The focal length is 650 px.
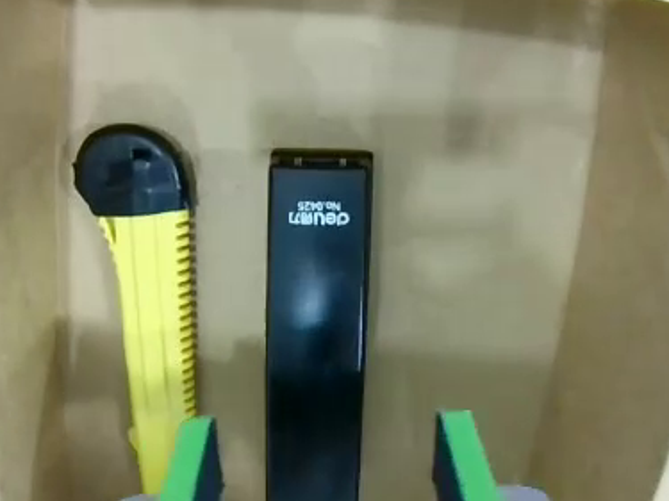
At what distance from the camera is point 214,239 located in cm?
21.3

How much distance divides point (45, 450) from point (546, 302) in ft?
0.605

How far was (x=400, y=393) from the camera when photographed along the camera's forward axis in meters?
0.226

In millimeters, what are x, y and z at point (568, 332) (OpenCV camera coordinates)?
(82, 28, 215)

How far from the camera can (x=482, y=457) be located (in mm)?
123

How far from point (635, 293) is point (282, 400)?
0.107m

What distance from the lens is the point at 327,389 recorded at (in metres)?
0.183

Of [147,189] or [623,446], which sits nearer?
[623,446]

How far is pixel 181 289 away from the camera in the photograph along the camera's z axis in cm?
20.5

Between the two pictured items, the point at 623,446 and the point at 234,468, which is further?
the point at 234,468

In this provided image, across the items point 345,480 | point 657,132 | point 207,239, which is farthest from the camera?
point 207,239

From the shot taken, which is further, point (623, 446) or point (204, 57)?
point (204, 57)

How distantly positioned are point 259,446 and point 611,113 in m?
0.170

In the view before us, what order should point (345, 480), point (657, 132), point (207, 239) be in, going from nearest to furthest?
1. point (657, 132)
2. point (345, 480)
3. point (207, 239)

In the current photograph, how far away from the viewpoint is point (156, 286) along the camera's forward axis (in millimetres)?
202

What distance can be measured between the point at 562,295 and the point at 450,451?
0.110 metres

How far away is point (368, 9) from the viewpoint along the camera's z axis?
19.4cm

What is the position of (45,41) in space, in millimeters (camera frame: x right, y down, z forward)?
(-88, -64, 177)

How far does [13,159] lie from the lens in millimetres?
169

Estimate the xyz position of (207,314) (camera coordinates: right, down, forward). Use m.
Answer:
(-0.044, 0.022, 0.219)

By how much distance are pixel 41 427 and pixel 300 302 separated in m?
0.105

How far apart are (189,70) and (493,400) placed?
156 millimetres

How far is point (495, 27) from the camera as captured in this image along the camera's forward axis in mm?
196
